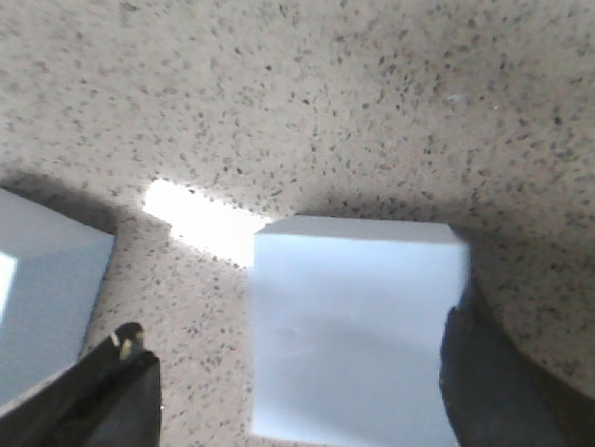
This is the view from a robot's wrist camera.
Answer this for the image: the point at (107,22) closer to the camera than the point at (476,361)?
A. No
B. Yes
A.
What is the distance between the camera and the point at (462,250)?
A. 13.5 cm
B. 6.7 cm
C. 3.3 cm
A.
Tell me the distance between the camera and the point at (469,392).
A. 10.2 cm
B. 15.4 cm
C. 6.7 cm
A.
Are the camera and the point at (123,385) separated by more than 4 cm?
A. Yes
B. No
A.
